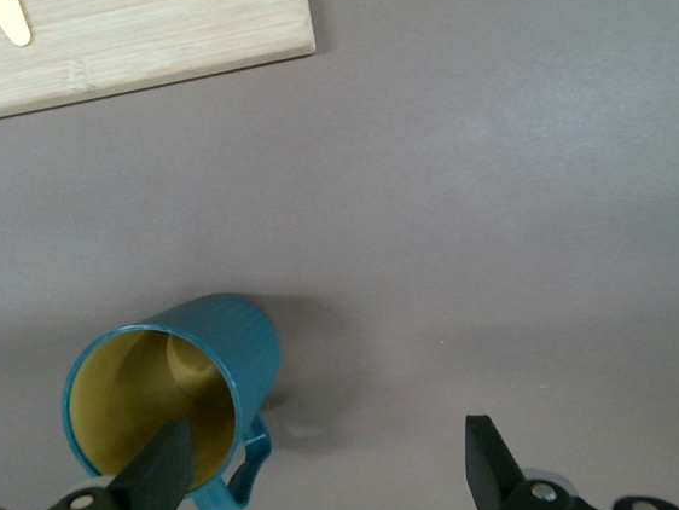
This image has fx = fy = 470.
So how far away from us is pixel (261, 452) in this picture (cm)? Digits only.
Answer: 28.2
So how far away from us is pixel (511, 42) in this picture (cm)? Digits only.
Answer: 27.0
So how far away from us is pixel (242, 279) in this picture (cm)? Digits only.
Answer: 29.7
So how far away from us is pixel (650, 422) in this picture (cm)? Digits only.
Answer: 28.0
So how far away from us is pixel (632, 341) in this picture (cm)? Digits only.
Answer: 27.8
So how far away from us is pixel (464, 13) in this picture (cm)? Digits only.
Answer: 27.2
